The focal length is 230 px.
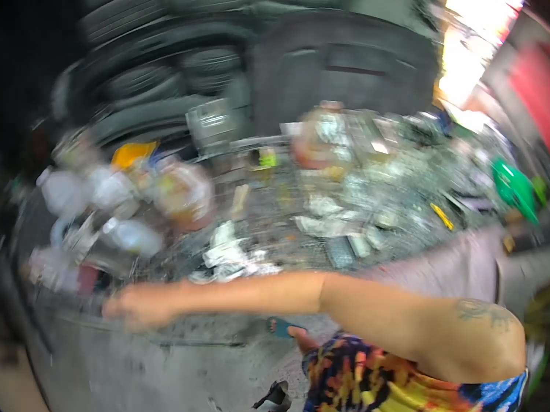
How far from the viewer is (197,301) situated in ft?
0.914

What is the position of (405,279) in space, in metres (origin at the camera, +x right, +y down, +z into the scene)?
(1.001, 0.565, 1.447)

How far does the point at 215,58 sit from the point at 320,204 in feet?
4.437

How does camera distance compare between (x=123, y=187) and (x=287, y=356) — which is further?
(x=287, y=356)

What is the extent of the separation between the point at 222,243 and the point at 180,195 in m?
0.196

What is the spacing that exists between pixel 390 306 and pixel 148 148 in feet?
2.852

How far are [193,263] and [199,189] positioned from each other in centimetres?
25.2

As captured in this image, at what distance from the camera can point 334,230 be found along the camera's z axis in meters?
0.753

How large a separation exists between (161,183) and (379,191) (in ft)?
2.638

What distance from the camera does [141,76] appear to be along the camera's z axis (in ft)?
4.206

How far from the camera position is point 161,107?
51.36 inches

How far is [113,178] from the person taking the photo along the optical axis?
1.871 ft

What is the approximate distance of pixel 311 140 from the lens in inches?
27.48

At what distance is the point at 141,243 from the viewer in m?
0.656

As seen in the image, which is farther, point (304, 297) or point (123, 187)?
point (123, 187)

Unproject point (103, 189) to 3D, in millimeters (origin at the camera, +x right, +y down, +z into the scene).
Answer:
(-543, -54, 555)

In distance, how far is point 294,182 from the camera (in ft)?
2.860

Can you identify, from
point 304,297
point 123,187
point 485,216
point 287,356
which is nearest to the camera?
point 304,297

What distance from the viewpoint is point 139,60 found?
3.724 feet

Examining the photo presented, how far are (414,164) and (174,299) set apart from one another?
3.602ft

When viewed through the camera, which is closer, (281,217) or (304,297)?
(304,297)

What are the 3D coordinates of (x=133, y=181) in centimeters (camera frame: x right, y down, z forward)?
(-46.5, -8.0, 62.9)

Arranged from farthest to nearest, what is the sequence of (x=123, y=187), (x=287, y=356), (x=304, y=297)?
(x=287, y=356) → (x=123, y=187) → (x=304, y=297)
